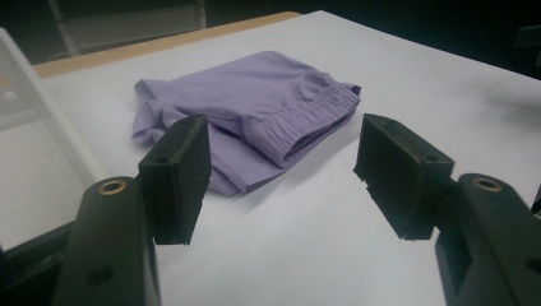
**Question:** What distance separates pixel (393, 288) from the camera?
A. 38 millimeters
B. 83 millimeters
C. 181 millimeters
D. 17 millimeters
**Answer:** C. 181 millimeters

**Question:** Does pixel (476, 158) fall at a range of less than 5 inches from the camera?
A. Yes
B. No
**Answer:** B. No

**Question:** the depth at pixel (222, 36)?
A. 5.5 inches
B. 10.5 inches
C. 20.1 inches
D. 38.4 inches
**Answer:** C. 20.1 inches

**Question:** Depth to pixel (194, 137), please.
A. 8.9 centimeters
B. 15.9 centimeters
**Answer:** A. 8.9 centimeters

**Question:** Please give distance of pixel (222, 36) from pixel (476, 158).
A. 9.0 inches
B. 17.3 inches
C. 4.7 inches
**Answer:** B. 17.3 inches

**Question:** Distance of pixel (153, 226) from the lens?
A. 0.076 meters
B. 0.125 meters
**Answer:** A. 0.076 meters

